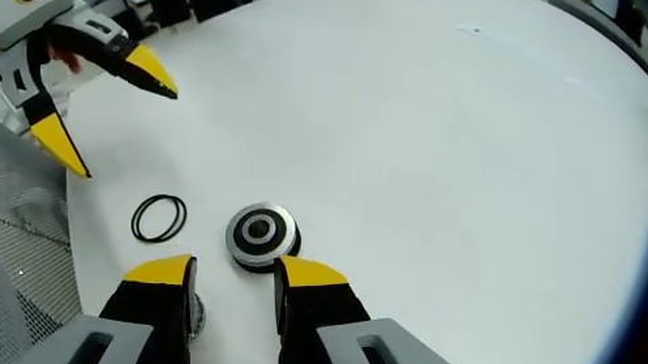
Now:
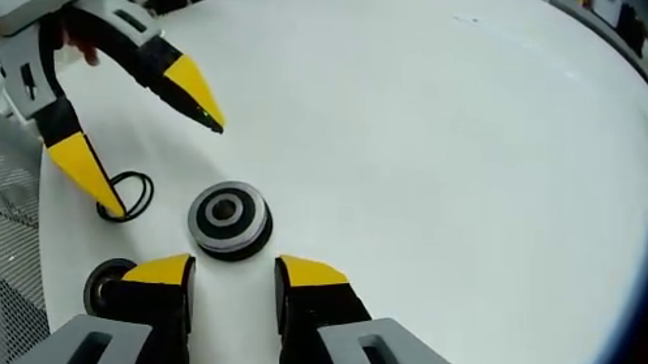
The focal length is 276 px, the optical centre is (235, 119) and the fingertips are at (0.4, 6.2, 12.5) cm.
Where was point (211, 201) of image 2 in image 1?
[247, 221]
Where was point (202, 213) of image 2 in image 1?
[239, 232]
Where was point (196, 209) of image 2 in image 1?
[233, 228]
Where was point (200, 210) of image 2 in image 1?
[236, 229]
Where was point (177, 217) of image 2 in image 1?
[214, 235]
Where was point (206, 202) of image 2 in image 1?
[242, 222]
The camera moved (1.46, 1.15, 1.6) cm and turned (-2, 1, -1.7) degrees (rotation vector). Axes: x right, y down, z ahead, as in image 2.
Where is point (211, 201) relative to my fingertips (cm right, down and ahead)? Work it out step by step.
Same point in image 1: (247, 221)
Lens distortion: small
With the camera's turn undone = (247, 221) rotated by (2, -1, 1.7) degrees = (239, 210)
Disparity in x = 239 - 211 = 28 px
Pixels from centre = 239 - 235 = 4 px
Depth = (focal length · move right - pixels from centre · move ahead) / disparity = (276 · 1.46 - 4 · 1.6) / 28 = (402.96 - 6.4) / 28 = 396.56 / 28 = 14.2 cm
Right of the camera = (x - centre x) · depth / focal length = (211 - 235) · 14.2 / 276 = -1.2 cm
Down from the camera = (y - centre y) · depth / focal length = (201 - 119) · 14.2 / 276 = 4.2 cm
From the fingertips = (right, down, depth) - fingertips = (-1.2, 4.2, 14.2) - (0.4, 6.2, 12.5) = (-1.6, -2.0, 1.7) cm
Between the fingers? no
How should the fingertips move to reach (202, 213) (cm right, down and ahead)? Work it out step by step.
Same point in image 1: (239, 232)
Lens distortion: small
With the camera's turn undone = (239, 232) rotated by (2, -1, 1.7) degrees = (231, 221)
Disparity in x = 231 - 202 = 29 px
Pixels from centre = 231 - 235 = -4 px
Depth = (focal length · move right - pixels from centre · move ahead) / disparity = (276 · 1.46 - (-4) · 1.6) / 29 = (402.96 - (-6.4)) / 29 = 409.36 / 29 = 14.1 cm
Right of the camera ≈ -1.7 cm
Down from the camera ≈ 5.0 cm
From the fingertips = (right, down, depth) - fingertips = (-1.7, 5.0, 14.1) - (0.4, 6.2, 12.5) = (-2.1, -1.2, 1.6) cm
Between the fingers? no
